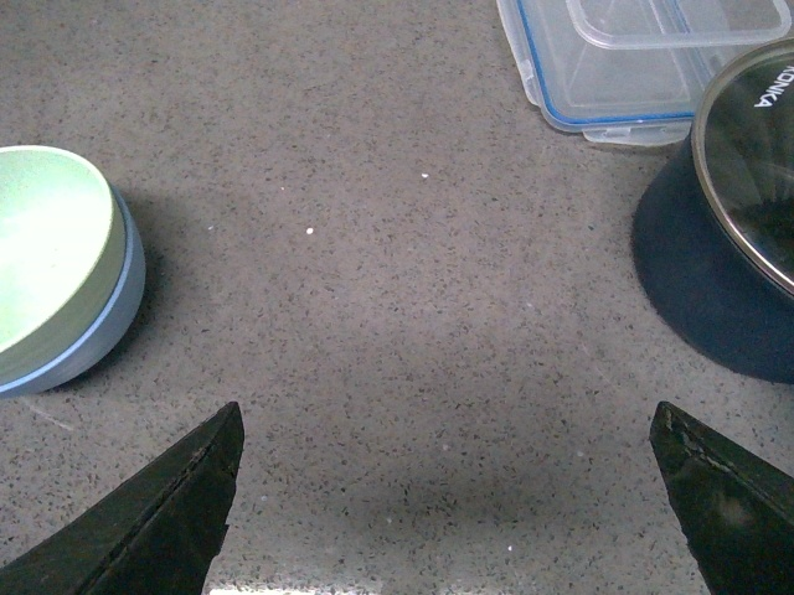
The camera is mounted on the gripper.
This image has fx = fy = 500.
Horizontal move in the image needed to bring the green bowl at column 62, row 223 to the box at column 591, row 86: right.
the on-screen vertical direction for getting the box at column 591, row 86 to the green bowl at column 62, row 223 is down
